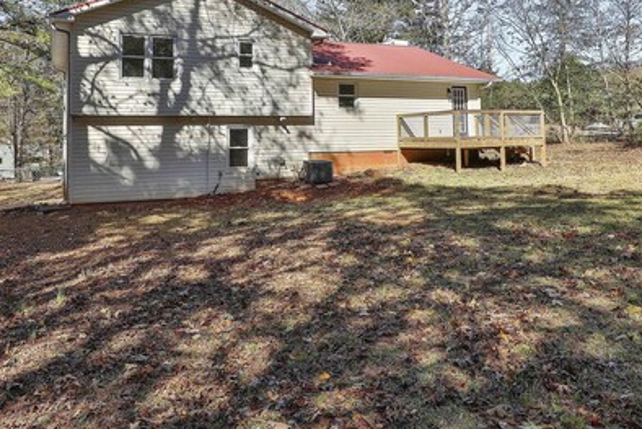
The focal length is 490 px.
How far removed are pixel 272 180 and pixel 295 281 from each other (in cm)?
1057

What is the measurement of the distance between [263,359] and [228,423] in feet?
2.77

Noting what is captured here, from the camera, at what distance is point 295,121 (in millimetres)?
16275

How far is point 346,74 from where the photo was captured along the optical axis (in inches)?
657

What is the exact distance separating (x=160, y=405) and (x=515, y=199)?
884 centimetres

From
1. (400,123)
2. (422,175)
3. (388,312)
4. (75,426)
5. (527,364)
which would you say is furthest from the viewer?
(400,123)

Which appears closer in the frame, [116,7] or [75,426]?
[75,426]

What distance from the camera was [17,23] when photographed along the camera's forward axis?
1846cm

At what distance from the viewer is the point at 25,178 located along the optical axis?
2930 cm

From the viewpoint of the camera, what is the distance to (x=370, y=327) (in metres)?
4.49

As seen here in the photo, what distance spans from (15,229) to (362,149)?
11678 mm

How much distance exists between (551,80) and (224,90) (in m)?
21.4

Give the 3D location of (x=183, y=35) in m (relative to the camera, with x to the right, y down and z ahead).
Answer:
(-4.10, -5.31, 13.70)

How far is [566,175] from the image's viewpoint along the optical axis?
13.8 meters

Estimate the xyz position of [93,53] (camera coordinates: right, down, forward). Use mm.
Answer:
(-6196, -4385, 12351)

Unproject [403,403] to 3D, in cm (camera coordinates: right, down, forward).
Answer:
(51, 120, 335)

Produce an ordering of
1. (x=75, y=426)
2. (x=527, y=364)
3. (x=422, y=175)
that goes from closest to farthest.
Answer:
1. (x=75, y=426)
2. (x=527, y=364)
3. (x=422, y=175)

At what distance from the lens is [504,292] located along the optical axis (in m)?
5.14

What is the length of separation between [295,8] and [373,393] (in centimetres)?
2717

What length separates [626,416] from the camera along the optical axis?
3208 millimetres

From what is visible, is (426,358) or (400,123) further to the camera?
(400,123)

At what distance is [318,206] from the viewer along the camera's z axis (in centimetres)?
1116
